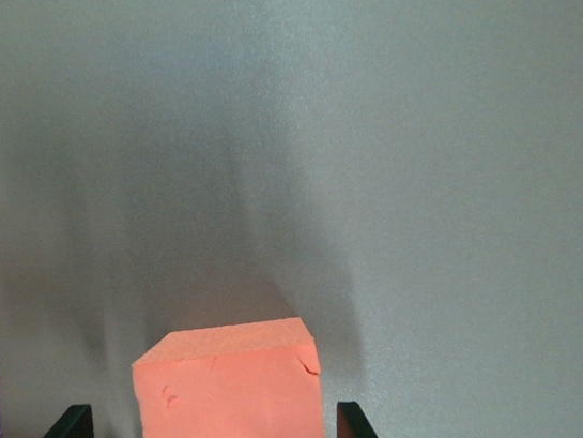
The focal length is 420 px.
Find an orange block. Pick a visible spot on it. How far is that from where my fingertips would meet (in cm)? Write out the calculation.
Where the fingertips would meet: pixel (216, 409), depth ≈ 16.4 cm
Orange block: pixel (230, 395), depth ≈ 12.3 cm
Ahead = object depth - fingertip depth = 12.3 - 16.4 = -4.1 cm
Right of the fingertips ≈ 0.7 cm
Down from the fingertips ≈ -1.9 cm
Total distance = √(ahead² + right² + down²) = √((-4.1)² + 0.7² + (-1.9)²) = 4.6 cm
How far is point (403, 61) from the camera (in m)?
0.188
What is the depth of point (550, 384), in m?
0.181
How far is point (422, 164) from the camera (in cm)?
18.6
